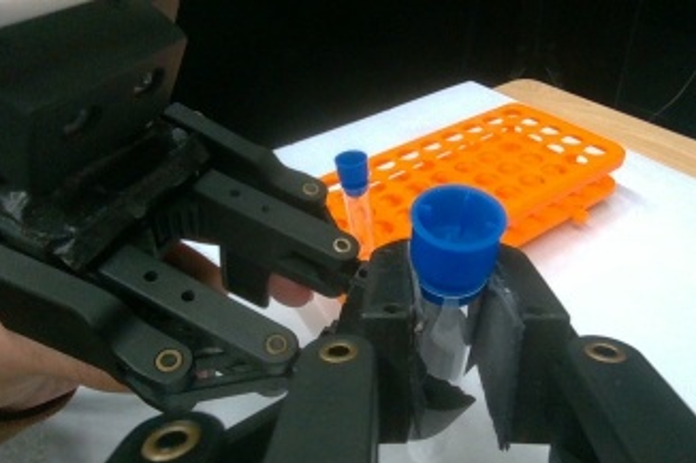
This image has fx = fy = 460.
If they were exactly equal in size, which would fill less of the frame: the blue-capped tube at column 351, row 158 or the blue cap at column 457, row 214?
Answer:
the blue-capped tube
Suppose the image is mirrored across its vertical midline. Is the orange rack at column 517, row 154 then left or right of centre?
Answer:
left
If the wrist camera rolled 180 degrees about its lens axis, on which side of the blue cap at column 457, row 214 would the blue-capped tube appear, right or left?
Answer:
right
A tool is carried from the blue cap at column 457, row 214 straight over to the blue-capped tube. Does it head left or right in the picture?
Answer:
left
